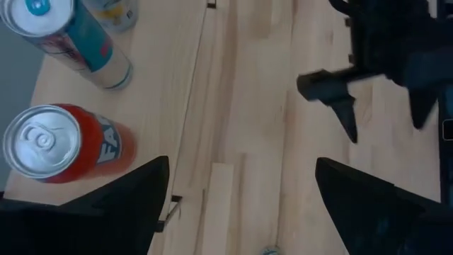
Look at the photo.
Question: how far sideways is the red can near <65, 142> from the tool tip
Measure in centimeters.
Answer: 13 cm left

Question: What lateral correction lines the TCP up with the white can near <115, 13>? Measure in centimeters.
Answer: 15 cm left

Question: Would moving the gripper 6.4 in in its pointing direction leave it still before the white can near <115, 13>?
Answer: yes

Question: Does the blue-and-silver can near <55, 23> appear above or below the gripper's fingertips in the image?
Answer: above

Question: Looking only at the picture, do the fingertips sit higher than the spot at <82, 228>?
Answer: yes

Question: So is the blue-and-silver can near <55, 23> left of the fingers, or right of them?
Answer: left

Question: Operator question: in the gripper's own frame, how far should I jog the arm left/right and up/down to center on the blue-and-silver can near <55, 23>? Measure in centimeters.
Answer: 14 cm left, then 7 cm up

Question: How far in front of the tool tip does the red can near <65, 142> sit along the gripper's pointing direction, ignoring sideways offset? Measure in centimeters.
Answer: 6 cm

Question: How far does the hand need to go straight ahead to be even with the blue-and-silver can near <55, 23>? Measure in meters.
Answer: 0.09 m

